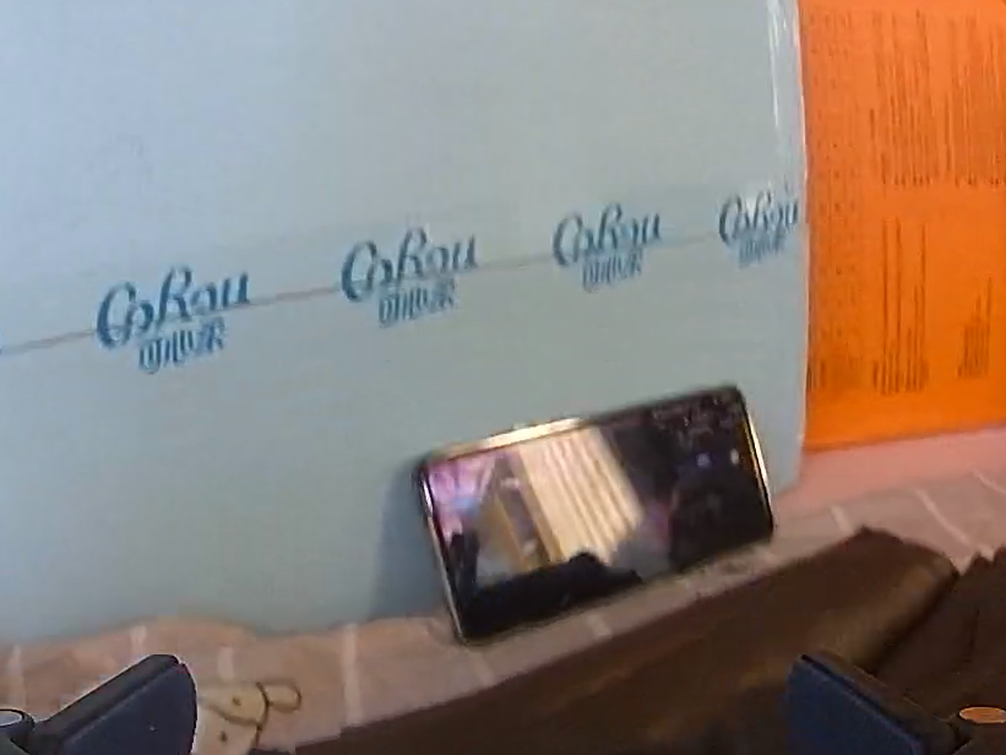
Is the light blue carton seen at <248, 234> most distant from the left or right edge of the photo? right
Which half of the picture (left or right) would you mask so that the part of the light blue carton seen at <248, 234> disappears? left
